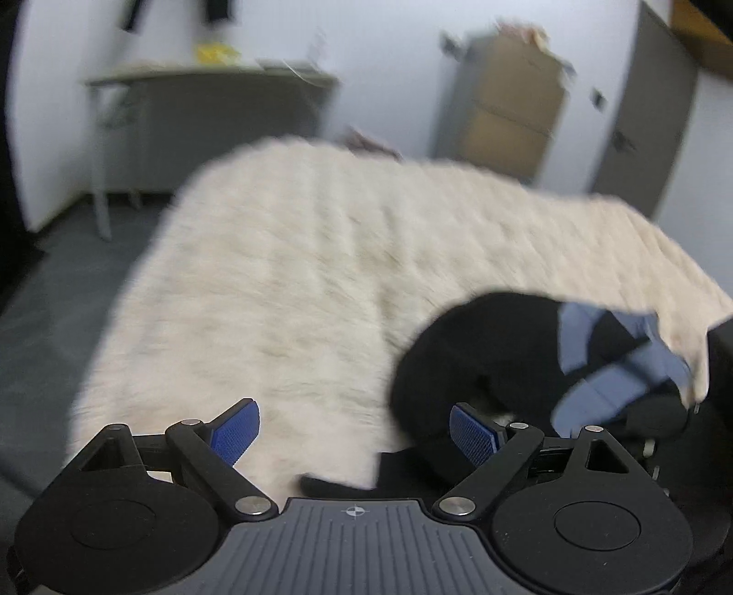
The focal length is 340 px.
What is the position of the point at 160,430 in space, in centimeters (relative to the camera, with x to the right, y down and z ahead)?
(-12.7, 6.7, 19.4)

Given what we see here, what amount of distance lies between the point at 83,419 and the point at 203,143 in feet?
5.07

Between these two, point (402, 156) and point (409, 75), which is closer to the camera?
point (409, 75)

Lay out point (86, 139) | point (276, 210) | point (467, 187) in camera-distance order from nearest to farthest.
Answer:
point (276, 210) < point (467, 187) < point (86, 139)

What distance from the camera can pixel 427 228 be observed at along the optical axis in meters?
0.46

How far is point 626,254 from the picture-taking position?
0.59 metres

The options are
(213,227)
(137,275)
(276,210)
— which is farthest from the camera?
(276,210)

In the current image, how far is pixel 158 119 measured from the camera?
120.0cm

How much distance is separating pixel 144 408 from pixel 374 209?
1.346 feet

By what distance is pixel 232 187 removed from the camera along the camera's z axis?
463 mm

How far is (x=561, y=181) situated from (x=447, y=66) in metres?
0.91

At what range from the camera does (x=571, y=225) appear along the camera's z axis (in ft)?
1.97

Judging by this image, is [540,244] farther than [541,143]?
No

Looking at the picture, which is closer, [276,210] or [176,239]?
[176,239]

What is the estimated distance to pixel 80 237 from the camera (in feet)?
3.90

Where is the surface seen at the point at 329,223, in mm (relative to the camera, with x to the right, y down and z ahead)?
(-33, -138, 437)

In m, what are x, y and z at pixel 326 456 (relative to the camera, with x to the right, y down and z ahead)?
(-0.018, 0.084, 0.217)

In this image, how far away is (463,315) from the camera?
297mm

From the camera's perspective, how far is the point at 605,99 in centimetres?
120.6

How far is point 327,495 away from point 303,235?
0.992ft

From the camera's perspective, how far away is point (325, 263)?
368 mm

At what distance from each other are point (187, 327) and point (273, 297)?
0.283 ft

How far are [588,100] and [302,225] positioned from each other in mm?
1915
